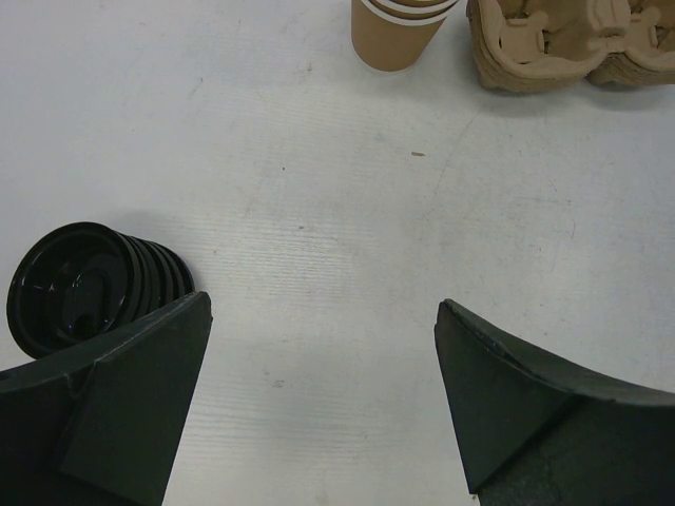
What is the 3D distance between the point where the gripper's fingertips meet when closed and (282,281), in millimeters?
202

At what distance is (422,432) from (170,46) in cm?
39.8

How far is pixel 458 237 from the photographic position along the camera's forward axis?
1.196 feet

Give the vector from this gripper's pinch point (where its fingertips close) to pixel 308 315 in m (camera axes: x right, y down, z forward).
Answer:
(-0.017, 0.031, 0.197)

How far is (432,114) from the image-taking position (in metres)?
0.377

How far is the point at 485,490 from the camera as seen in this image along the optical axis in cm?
9.9

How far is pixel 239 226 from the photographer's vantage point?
1.151 ft

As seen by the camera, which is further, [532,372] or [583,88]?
[583,88]

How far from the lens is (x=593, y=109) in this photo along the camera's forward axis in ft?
1.279

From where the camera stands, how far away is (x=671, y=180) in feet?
1.271

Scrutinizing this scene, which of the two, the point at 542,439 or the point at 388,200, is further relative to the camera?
the point at 388,200

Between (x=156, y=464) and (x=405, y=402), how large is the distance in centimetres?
26.7

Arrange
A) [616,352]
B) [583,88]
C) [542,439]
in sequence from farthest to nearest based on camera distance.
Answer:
[583,88] → [616,352] → [542,439]

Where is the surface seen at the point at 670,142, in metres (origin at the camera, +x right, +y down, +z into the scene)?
(0.320, -0.110, 0.392)

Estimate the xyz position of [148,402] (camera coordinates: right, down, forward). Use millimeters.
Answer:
(-47, 36, 102)

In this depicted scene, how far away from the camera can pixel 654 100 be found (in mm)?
396

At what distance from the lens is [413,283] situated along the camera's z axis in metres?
0.357

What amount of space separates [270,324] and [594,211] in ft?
1.015

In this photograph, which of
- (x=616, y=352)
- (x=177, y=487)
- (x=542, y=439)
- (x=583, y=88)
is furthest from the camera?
(x=583, y=88)

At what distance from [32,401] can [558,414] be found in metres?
0.083

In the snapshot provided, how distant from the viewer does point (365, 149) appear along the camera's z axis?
36.8cm

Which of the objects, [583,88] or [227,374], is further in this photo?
[583,88]

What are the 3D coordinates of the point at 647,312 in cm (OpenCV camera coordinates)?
(28.1, 4.9, 37.0)

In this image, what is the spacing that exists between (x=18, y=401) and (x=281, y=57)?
37.0 cm

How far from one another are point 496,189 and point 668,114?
19.3cm

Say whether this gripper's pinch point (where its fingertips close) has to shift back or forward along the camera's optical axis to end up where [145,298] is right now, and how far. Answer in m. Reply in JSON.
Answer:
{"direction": "forward", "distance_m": 0.113}

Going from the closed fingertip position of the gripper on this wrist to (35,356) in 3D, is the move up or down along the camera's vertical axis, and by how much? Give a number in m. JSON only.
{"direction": "down", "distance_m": 0.043}
